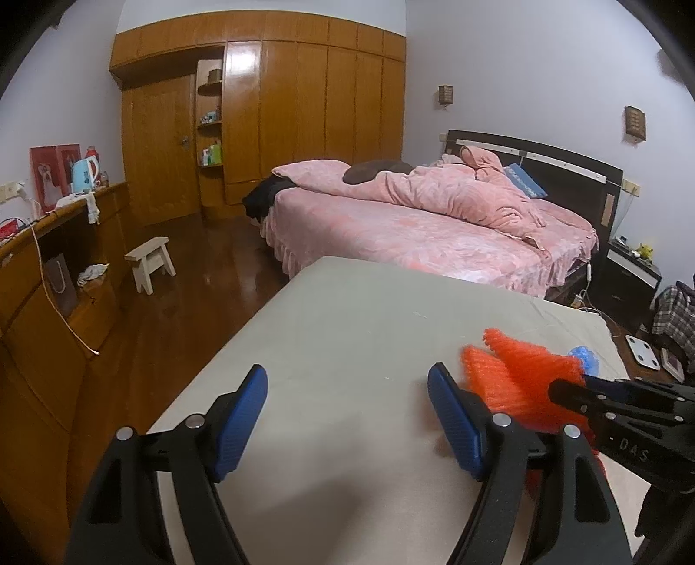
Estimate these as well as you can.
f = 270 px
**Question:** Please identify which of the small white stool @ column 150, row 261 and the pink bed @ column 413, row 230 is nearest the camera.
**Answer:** Looking at the small white stool @ column 150, row 261 and the pink bed @ column 413, row 230, what sits nearer the lens is the pink bed.

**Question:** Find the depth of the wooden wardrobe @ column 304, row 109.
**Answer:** The camera is separated from the wooden wardrobe @ column 304, row 109 by 2.39 metres.

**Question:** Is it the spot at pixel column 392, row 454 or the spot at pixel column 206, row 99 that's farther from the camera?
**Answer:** Out of the spot at pixel column 392, row 454 and the spot at pixel column 206, row 99, the one further from the camera is the spot at pixel column 206, row 99.

